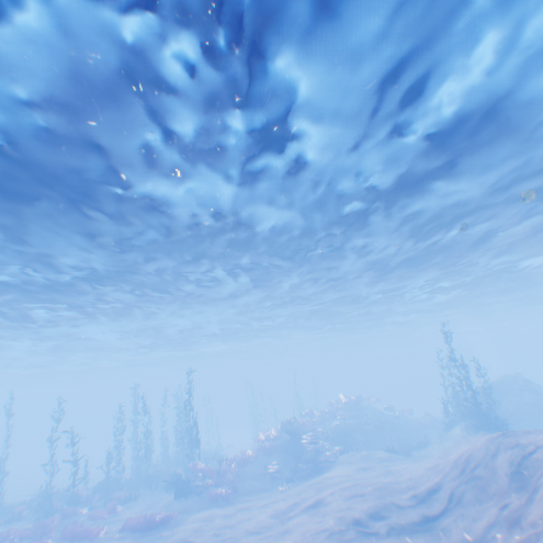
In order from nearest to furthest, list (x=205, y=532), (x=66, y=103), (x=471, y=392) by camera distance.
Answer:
(x=66, y=103)
(x=205, y=532)
(x=471, y=392)

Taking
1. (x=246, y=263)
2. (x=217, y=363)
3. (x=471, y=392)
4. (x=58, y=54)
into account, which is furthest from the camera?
(x=217, y=363)

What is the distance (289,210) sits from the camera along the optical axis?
1478 cm

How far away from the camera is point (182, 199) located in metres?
12.9

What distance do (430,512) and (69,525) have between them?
1955 cm

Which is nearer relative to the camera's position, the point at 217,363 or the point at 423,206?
the point at 423,206

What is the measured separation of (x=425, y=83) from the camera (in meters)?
9.38

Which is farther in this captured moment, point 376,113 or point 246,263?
point 246,263

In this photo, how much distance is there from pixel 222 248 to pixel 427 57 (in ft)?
38.1

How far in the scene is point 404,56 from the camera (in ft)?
27.9

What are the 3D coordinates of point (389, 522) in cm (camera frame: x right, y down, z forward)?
(410, 871, 1216)

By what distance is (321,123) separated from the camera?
33.6 feet

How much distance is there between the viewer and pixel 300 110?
31.6 feet

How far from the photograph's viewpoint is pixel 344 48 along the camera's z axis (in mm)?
8074

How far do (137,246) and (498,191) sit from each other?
16.4 metres

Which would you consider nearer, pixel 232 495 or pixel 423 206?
pixel 423 206

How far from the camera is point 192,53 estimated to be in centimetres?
765

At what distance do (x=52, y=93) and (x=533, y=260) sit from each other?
105 feet

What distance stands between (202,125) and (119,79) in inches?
91.5

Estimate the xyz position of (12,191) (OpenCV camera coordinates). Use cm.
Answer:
(-832, -257, 1116)

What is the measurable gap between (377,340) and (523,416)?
125 feet

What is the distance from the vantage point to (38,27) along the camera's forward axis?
6730 mm

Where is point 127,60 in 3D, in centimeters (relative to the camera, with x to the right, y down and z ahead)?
(-312, -457, 761)
